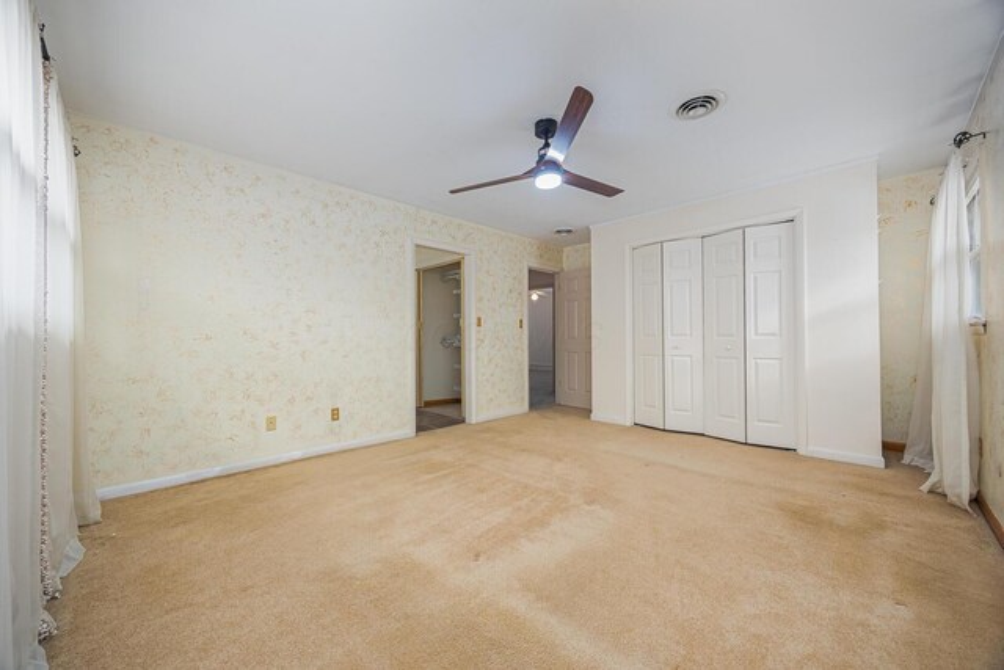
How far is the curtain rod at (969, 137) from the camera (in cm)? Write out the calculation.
Edge pixels: (952, 146), (987, 131)
Actual size: about 21.7 cm
Size in pixels = sqrt((987 - 952)^2 + (146 - 131)^2) = 38 px
Focal length: about 390 px
Depth = focal length * actual size / size in pixels = 390 * 21.7 / 38 = 222.7 cm
